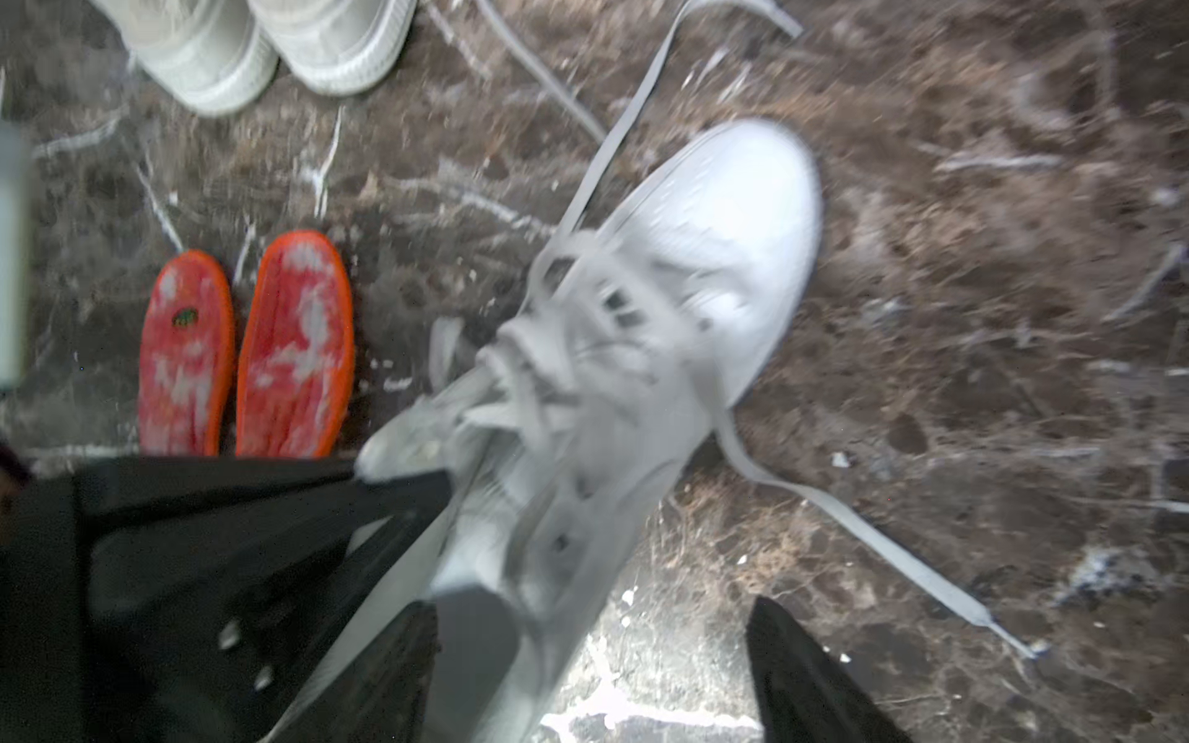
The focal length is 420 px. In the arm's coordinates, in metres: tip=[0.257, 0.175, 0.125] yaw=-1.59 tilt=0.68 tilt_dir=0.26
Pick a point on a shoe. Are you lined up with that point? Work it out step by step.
Shoe: pixel (195, 42)
Spot straight below the gripper: (640, 538)
Gap right in the image ≈ -0.260 m
Gap up in the image ≈ 0.266 m
Image right, in the arm's axes = (cos(yaw), sin(yaw)) = (cos(-1.59), sin(-1.59)) = (-0.019, -1.000)
Image up, in the arm's axes = (-sin(yaw), cos(yaw)) = (1.000, -0.019)
Move = gap right · image right + gap up · image up = -0.260 · (-0.019, -1.000) + 0.266 · (1.000, -0.019) = (0.271, 0.255) m
Goal = tip + move = (0.257, 0.175) + (0.271, 0.255) = (0.528, 0.430) m
Length of the move = √(0.271² + 0.255²) = 0.372 m
Lined up (within 0.02 m)? 0.372 ≥ 0.02, so no
